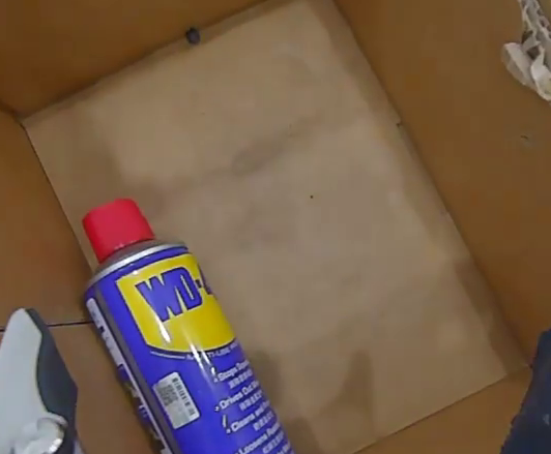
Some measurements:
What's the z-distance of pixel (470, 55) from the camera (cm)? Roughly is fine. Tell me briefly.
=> Estimated at 22 centimetres.
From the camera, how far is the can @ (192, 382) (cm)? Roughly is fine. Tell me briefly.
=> Maybe 24 centimetres.
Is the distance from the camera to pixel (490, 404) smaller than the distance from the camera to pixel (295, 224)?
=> yes
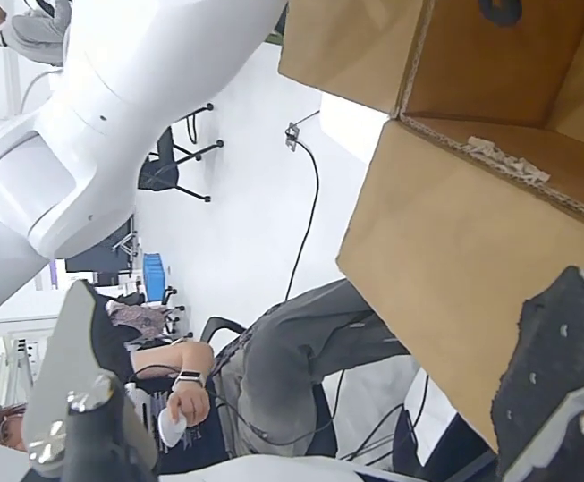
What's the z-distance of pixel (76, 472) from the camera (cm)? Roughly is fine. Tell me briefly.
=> Estimated at 7 centimetres.
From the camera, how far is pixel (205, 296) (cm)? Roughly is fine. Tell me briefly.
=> Maybe 370 centimetres.
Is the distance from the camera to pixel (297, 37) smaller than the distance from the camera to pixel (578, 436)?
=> no
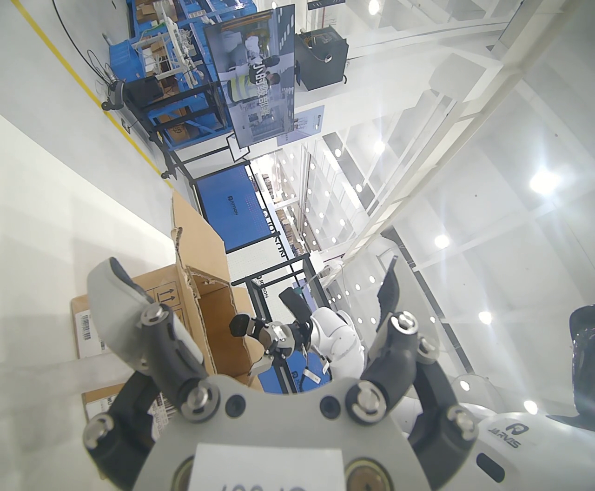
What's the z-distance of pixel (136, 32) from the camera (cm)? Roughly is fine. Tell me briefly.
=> Estimated at 336 centimetres.
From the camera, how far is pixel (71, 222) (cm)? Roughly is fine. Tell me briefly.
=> Maybe 34 centimetres.
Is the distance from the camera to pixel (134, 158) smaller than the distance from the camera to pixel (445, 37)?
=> yes
